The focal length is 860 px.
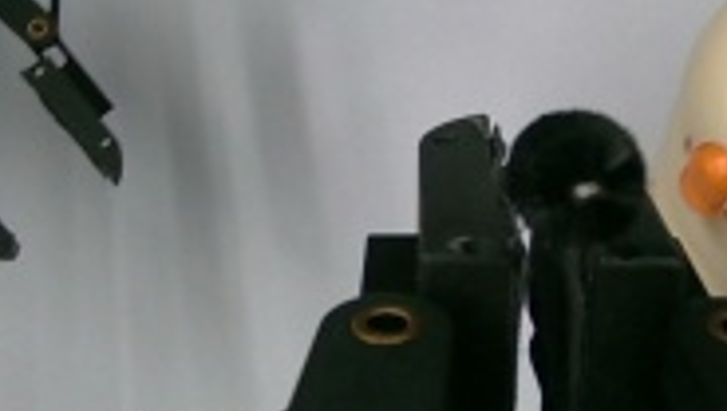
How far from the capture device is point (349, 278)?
1.059 ft

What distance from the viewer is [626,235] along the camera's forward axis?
81mm

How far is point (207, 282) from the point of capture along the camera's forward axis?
332mm

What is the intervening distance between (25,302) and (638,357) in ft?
0.998

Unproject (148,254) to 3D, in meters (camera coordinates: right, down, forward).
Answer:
(-0.082, 0.018, 0.341)

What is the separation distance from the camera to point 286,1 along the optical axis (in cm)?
37.7

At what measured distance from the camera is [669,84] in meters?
0.331

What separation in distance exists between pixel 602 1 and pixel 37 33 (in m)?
0.223

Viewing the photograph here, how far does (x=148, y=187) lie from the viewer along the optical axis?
0.352 metres

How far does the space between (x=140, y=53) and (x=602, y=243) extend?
329 mm

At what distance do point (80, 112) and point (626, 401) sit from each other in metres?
0.197

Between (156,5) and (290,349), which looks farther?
(156,5)

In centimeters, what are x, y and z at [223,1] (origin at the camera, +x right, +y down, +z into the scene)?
(-6.2, -9.1, 38.2)

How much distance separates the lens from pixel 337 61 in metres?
0.361

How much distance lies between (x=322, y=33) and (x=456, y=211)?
290mm

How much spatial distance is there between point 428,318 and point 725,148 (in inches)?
6.60

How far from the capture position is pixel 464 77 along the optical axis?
1.142 feet

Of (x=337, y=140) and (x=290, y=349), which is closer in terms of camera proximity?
(x=290, y=349)

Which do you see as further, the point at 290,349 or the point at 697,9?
the point at 697,9

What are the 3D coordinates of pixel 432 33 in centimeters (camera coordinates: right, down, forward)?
(3.0, -7.3, 35.9)

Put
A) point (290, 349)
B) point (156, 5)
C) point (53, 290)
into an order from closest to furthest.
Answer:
1. point (290, 349)
2. point (53, 290)
3. point (156, 5)

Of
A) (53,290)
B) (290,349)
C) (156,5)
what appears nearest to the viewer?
(290,349)

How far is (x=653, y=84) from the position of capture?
1.091 ft
